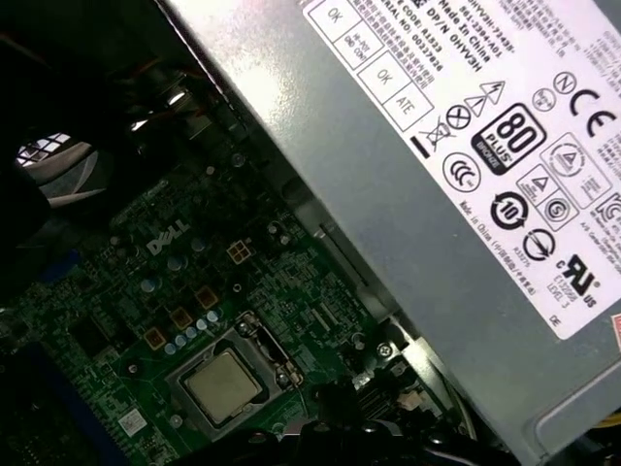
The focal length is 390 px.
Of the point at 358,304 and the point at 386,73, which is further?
the point at 358,304

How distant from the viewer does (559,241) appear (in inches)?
2.74

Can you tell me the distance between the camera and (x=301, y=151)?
71mm

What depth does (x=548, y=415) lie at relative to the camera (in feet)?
0.229

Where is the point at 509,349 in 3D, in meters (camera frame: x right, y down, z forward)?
(0.037, 0.021, 0.070)

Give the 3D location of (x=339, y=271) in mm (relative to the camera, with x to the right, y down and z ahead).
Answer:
(16, 19, 215)

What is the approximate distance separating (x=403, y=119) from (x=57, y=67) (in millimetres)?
116

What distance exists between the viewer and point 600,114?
0.227ft

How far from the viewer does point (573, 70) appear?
6.9 cm

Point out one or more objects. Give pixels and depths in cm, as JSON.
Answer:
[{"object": "grey power supply", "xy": [466, 146], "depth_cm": 7.0}, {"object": "cpu", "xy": [225, 385], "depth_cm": 20.9}]

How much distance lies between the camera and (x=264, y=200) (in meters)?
0.214

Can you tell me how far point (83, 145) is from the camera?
136 mm

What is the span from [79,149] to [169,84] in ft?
0.192

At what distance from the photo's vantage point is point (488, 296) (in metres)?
0.070

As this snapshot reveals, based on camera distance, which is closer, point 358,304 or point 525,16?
point 525,16

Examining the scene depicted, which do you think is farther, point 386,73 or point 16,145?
point 16,145

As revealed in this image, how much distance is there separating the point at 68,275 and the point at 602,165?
0.243 m

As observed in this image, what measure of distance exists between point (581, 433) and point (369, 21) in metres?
0.085
